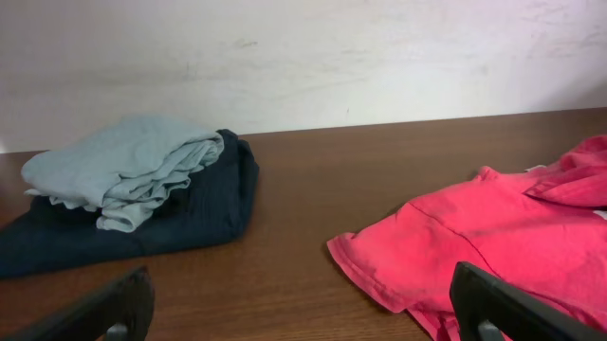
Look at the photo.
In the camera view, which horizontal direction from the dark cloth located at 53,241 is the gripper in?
right
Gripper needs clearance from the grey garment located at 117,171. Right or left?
right
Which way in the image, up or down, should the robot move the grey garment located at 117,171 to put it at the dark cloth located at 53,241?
down
